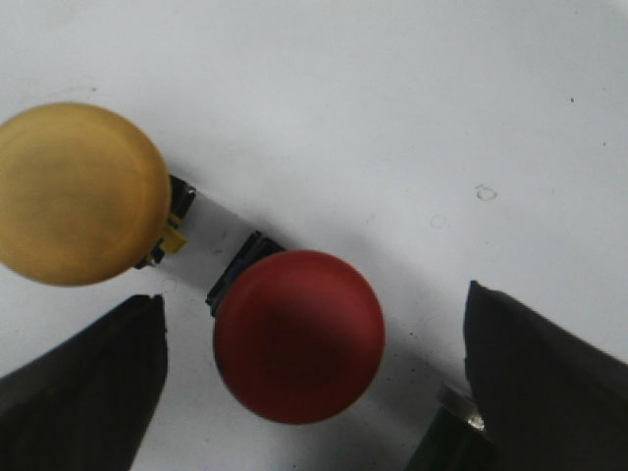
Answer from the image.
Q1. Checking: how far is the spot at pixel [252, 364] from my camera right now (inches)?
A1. 4.1 inches

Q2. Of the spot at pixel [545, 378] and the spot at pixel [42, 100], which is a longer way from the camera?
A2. the spot at pixel [42, 100]

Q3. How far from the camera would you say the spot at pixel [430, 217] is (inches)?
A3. 7.6 inches

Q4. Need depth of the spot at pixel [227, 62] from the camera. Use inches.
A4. 7.1 inches

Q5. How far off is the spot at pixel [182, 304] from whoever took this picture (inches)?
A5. 6.9 inches

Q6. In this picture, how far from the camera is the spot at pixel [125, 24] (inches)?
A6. 6.8 inches

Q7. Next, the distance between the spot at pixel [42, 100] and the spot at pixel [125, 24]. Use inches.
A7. 1.6 inches

